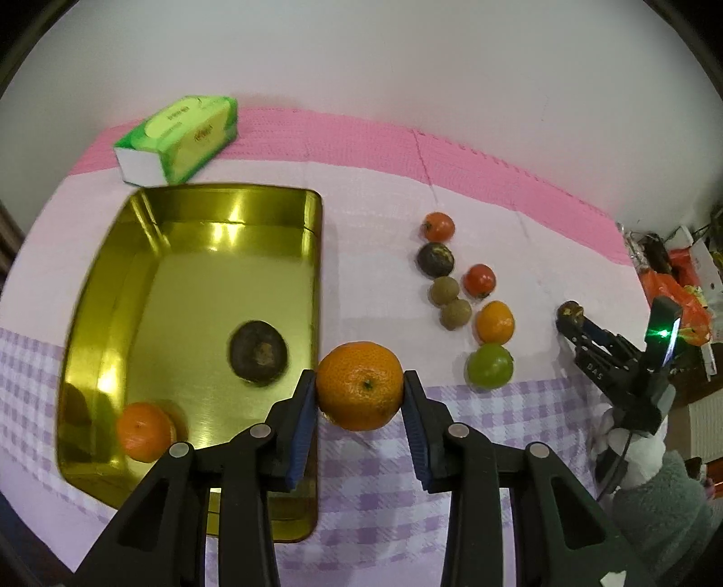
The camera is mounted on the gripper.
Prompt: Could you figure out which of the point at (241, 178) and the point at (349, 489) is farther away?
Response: point at (241, 178)

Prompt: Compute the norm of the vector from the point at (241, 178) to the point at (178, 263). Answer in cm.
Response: 12.3

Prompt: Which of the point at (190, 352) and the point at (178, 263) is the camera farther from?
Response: point at (178, 263)

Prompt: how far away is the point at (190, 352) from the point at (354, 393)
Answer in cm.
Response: 14.0

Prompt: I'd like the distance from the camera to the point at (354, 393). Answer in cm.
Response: 10.0

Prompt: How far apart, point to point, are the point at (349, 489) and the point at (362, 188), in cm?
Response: 28.5

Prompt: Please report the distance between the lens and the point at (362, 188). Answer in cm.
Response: 28.9

